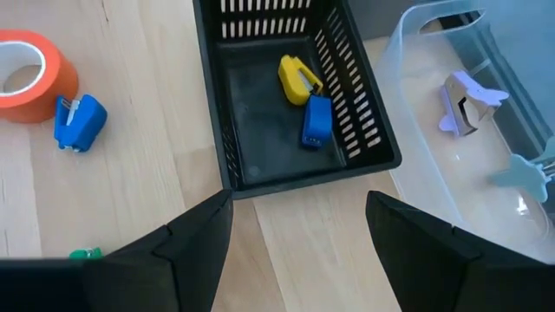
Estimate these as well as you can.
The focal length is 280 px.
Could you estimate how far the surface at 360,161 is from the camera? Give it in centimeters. 20.9cm or so.
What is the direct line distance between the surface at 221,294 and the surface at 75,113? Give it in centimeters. That's roughly 15.9cm.
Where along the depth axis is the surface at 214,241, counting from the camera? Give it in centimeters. Looks like 8.2cm.
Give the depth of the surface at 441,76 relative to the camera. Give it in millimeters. Somewhere near 267mm.
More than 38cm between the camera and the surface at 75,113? nope
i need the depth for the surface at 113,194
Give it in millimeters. Maybe 195mm.
